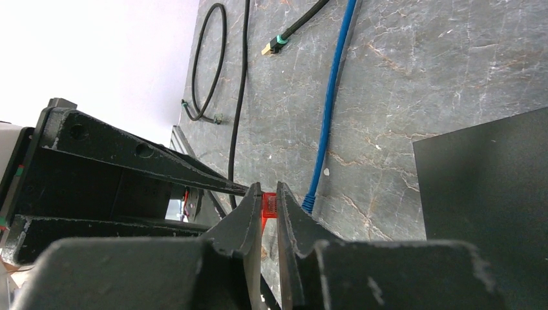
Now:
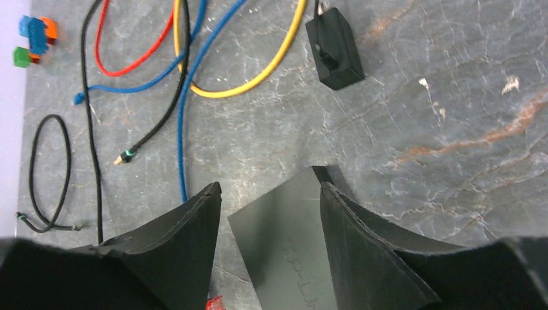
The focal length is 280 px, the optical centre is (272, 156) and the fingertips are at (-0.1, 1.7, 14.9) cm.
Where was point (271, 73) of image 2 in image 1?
out of view
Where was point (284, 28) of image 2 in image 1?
out of view
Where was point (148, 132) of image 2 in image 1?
[308, 12]
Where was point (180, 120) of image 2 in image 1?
out of view
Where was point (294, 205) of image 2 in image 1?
out of view
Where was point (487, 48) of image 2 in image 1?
out of view
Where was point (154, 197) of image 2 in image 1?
[297, 100]
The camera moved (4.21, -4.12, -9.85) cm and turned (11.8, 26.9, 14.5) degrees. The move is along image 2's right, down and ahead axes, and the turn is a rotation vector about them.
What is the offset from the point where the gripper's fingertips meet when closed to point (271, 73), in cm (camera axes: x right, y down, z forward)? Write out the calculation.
Match in image 1: out of view, so can't triangulate
Depth by eye: about 26.8 cm
Right of the camera = (x - centre x) * depth / focal length = (271 - 272) * 26.8 / 280 = -0.1 cm
Down from the camera = (y - centre y) * depth / focal length = (73 - 156) * 26.8 / 280 = -7.9 cm
Offset = (right, down, depth) - fingertips = (-0.1, -7.9, 26.8) - (-0.1, 1.7, 14.9) = (0.0, -9.6, 11.9) cm
Between the fingers? no
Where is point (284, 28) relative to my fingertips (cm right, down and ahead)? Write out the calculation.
Match in image 1: out of view, so can't triangulate
Depth by eye: about 26.1 cm
Right of the camera = (x - centre x) * depth / focal length = (284 - 272) * 26.1 / 280 = 1.1 cm
Down from the camera = (y - centre y) * depth / focal length = (28 - 156) * 26.1 / 280 = -11.9 cm
Offset = (right, down, depth) - fingertips = (1.1, -11.9, 26.1) - (-0.1, 1.7, 14.9) = (1.2, -13.6, 11.2) cm
Between the fingers? no
